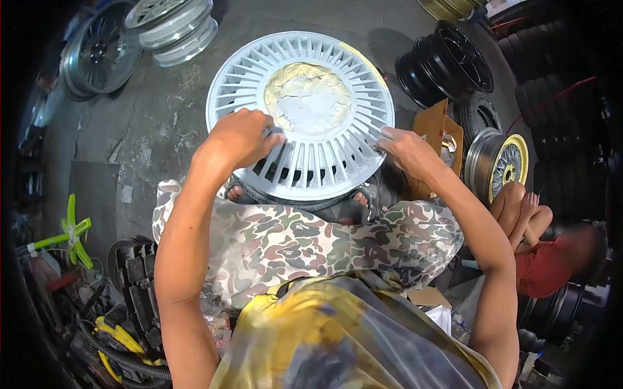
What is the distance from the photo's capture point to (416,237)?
0.419m

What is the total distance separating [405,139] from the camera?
1.015 feet

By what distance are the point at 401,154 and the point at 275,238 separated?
29.8 centimetres

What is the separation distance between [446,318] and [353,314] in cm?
80.2

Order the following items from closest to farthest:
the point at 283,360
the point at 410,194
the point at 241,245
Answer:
1. the point at 283,360
2. the point at 241,245
3. the point at 410,194

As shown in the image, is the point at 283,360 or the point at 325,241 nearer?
the point at 283,360

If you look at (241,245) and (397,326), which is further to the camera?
(241,245)

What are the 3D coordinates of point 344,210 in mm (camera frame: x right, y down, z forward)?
(104, 30, 752)

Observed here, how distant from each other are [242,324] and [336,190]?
1.078ft

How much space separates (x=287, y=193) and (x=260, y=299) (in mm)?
218

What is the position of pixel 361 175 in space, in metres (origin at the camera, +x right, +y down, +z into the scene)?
(0.097, -0.060, 0.429)

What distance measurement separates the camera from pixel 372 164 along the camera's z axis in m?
0.434

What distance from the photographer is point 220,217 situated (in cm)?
30.3

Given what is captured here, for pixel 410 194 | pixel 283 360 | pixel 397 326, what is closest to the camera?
pixel 283 360

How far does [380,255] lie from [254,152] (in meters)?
0.349

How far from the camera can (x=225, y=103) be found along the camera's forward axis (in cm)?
37.2

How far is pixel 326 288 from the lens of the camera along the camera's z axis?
0.373 m

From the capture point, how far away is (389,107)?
43.7cm

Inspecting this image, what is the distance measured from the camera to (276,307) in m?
0.344

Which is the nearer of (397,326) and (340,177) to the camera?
(397,326)

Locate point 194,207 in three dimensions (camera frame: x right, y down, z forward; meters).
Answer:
(-0.135, 0.006, 0.191)

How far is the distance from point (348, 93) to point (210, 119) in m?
0.303

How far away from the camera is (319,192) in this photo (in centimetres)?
40.8
